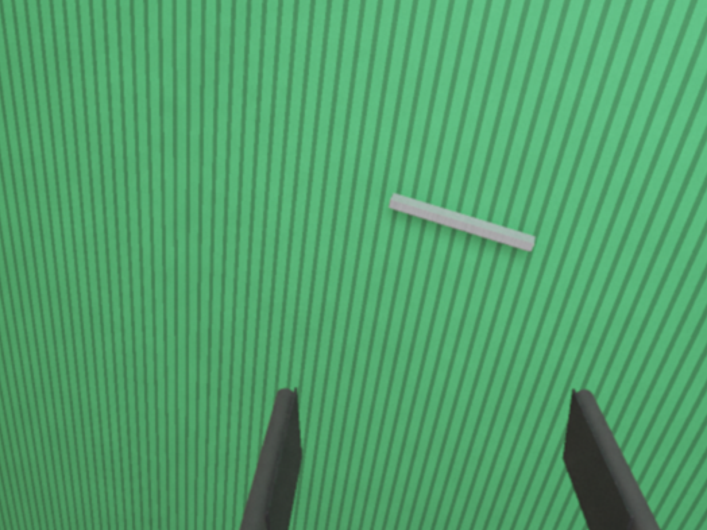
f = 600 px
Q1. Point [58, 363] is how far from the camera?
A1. 50.7 cm.

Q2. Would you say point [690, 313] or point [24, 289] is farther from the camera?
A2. Point [24, 289].

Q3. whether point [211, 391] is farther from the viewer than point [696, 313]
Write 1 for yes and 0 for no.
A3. 1

